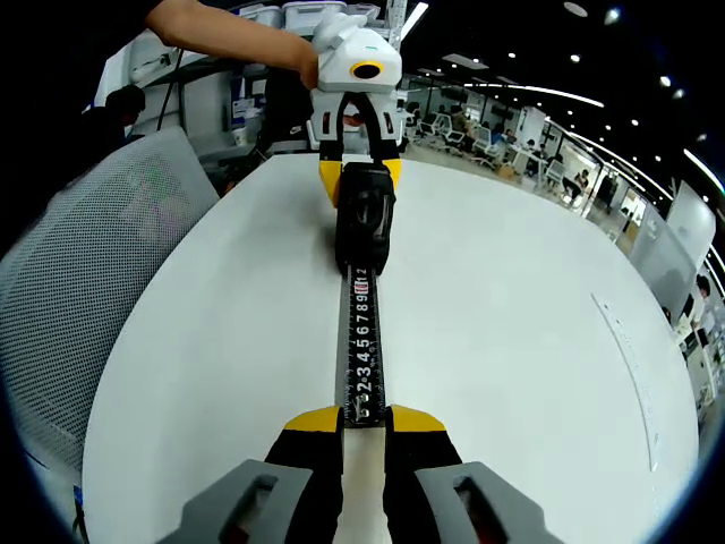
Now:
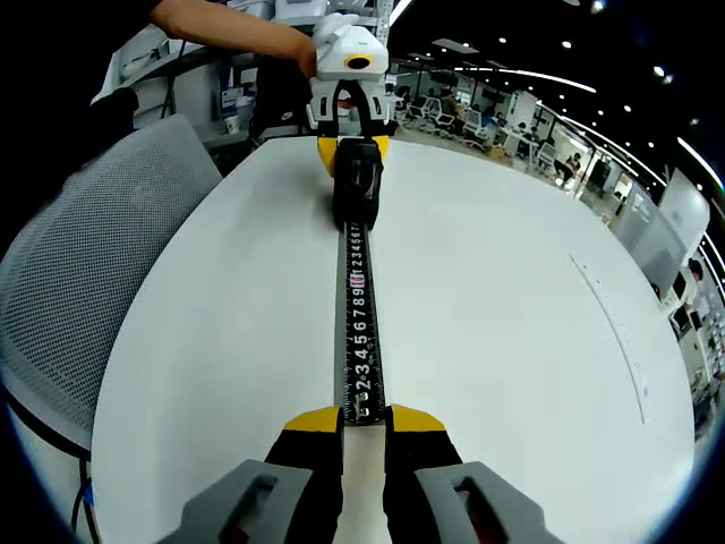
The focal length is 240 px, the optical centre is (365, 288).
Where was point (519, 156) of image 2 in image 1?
[528, 174]
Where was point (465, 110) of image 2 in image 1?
[474, 127]
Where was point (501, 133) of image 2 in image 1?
[510, 150]
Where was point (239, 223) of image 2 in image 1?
[232, 255]
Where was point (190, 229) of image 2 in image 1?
[181, 257]
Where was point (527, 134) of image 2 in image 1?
[536, 151]
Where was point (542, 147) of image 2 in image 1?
[550, 165]
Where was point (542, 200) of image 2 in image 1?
[557, 225]
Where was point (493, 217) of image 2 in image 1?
[511, 249]
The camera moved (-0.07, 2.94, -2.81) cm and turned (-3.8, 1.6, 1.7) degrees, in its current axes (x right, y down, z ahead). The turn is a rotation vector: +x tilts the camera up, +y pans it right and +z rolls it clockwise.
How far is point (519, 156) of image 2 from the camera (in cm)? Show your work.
In image 1: (528, 174)
Lens distortion: too large to triangulate
Depth by eye ≈ 354.7 cm
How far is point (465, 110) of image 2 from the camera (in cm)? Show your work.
In image 1: (474, 127)
Lens distortion: too large to triangulate
Depth by eye ≈ 358.9 cm
